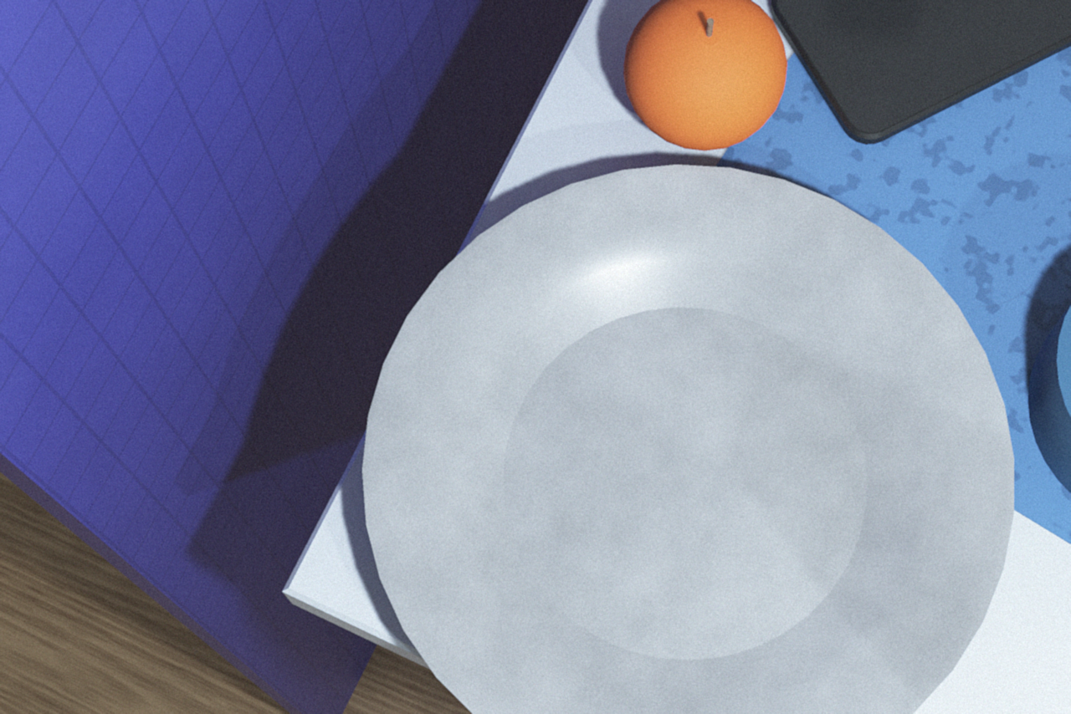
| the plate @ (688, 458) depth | 71.0 cm. |
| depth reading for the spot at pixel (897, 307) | 71.1 cm. |
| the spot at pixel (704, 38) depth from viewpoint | 70.4 cm. |
